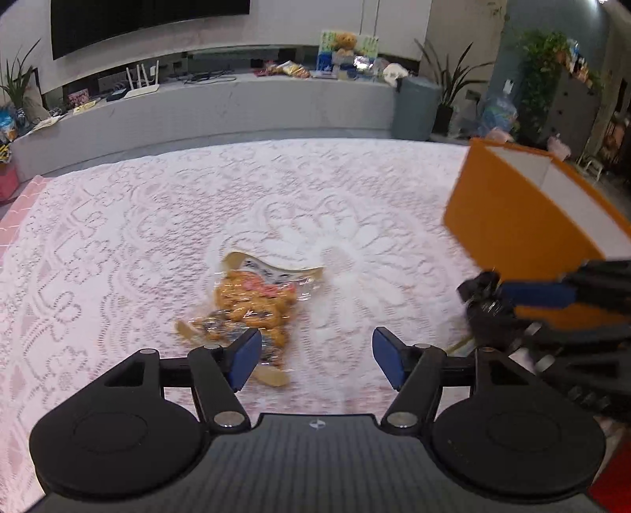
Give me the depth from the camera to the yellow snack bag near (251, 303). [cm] Estimated at 21.0 cm.
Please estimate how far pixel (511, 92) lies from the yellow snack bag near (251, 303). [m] Looks like 2.687 m.
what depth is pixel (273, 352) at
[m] Pixel (273, 352) sits about 0.204 m away.
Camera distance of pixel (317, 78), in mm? That's 1417 mm.
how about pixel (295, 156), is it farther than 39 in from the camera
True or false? False
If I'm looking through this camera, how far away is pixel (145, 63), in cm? It's about 120.5 cm away.
